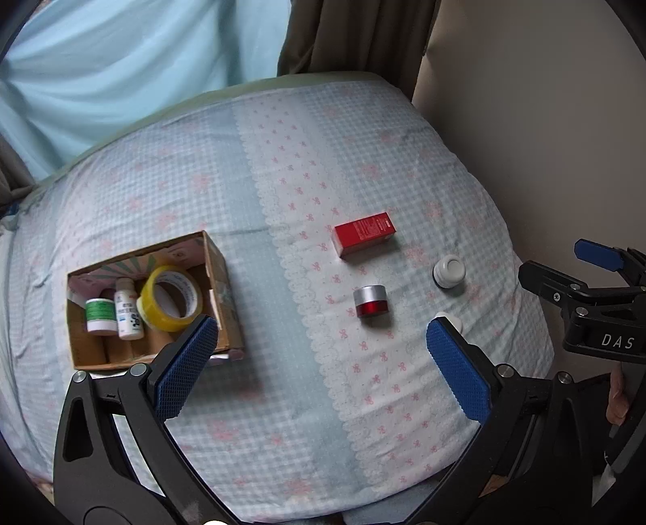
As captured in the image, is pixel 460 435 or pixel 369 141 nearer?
pixel 460 435

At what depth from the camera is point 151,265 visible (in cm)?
33.1

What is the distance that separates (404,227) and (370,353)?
0.24 m

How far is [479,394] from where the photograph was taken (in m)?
0.06

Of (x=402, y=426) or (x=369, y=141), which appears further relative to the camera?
(x=369, y=141)

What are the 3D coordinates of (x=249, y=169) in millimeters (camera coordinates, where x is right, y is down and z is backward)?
(-152, -163, -480)

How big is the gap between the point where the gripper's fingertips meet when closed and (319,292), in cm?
27.8

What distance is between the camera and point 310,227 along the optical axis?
44.4 centimetres

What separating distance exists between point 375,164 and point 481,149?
413mm

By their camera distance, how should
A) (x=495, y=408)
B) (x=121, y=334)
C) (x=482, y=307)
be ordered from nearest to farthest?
(x=495, y=408), (x=121, y=334), (x=482, y=307)

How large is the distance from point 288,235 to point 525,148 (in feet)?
2.14

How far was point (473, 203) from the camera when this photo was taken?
1.634ft

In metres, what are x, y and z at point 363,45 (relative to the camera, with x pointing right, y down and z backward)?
(0.134, -0.671, -0.616)

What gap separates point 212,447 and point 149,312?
0.24 meters

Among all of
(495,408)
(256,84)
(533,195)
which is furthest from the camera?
(256,84)

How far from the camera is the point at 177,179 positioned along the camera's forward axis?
0.46 meters

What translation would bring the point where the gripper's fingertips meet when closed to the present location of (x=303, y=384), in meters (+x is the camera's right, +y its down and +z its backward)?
(-0.030, 0.175, -0.213)

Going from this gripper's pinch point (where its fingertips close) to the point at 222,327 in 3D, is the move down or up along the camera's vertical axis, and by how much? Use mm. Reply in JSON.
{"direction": "down", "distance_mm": 63}

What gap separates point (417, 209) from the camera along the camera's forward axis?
476 mm

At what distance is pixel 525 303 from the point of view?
41.3cm

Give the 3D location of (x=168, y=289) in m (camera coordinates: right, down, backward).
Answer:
(-0.273, 0.073, -0.372)

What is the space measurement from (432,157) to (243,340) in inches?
22.45

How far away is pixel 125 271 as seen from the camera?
12.75 inches

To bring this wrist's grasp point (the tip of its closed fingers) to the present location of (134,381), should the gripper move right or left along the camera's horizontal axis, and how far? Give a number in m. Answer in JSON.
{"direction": "left", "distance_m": 0.064}

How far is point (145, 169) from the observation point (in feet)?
1.52

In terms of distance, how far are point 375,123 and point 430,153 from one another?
15.7 cm
